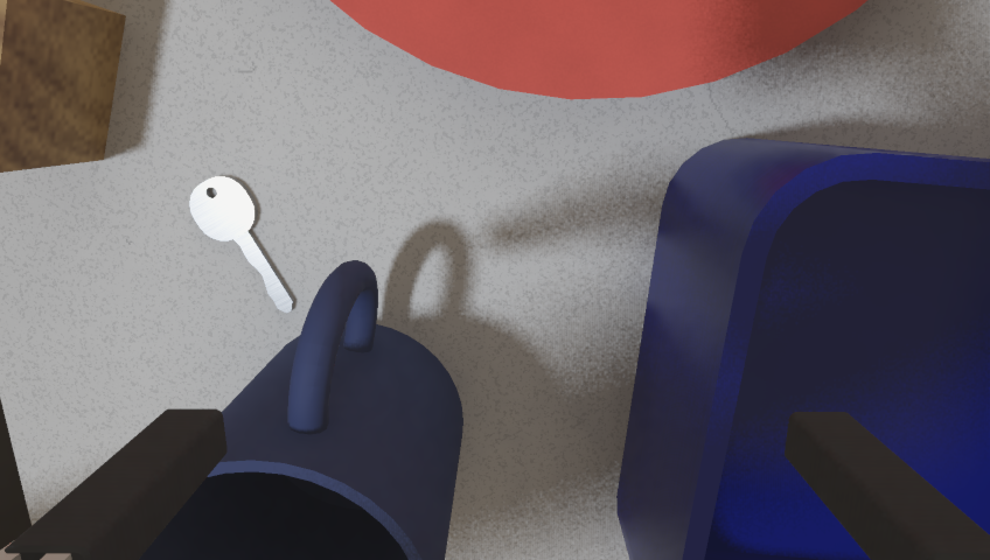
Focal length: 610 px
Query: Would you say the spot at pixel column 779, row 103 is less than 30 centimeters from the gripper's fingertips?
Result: yes
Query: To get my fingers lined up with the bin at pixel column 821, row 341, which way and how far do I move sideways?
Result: right by 11.8 centimeters
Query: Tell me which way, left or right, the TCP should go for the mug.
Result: left
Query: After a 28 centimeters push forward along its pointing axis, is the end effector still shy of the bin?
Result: no
